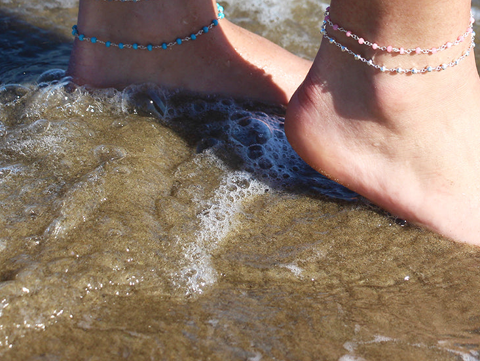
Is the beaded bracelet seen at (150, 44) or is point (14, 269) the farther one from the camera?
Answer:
the beaded bracelet seen at (150, 44)
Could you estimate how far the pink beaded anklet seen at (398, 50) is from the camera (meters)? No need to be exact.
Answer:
approx. 0.63 meters
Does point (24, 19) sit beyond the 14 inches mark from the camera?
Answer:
yes
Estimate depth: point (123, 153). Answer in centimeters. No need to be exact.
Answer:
approx. 67 centimeters
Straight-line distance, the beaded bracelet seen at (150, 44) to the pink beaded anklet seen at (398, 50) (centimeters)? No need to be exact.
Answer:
approx. 17 centimeters
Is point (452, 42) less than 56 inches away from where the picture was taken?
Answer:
yes
